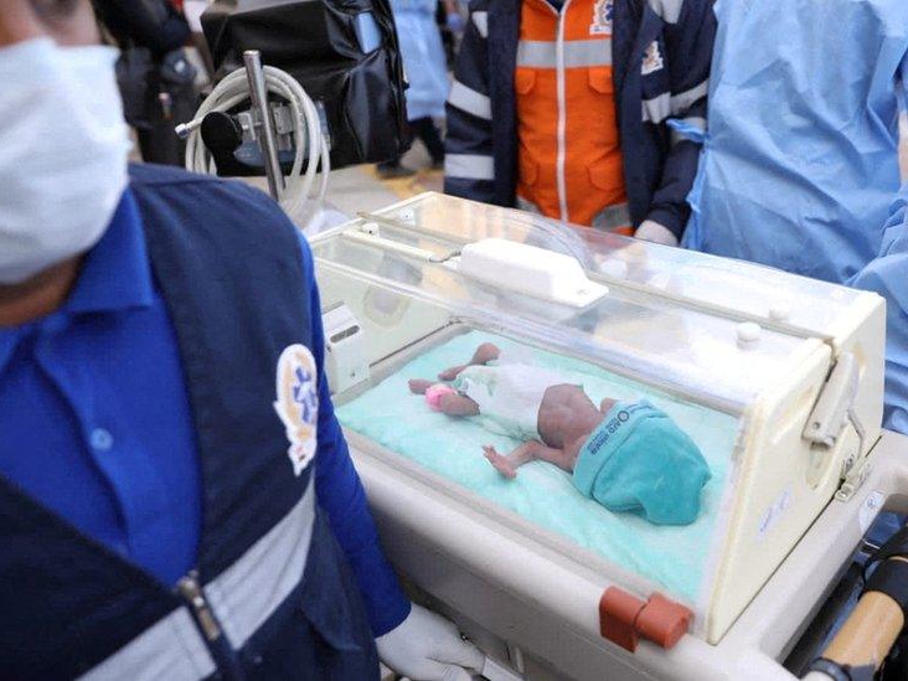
The photo places the teal blanket at a depth of 124.5 cm.
Looking at the red latch on stretcher at (641, 619) and the point at (573, 191), the camera sits closer to the red latch on stretcher at (641, 619).
From the red latch on stretcher at (641, 619) to the teal blanket at (548, 480) it is 34.3 cm.
The distance from the point at (27, 47) to the point at (573, 191) is 128.2 cm.
The point at (269, 421) lies at roughly 84.0 cm from the camera.
The distance from the camera to the point at (808, 37) is 158.2 cm.
Measured point to point, the point at (808, 37) and the point at (269, 421) are 117.5 cm apart.
Looking through the camera, the point at (27, 47) is about 64.9 cm away.
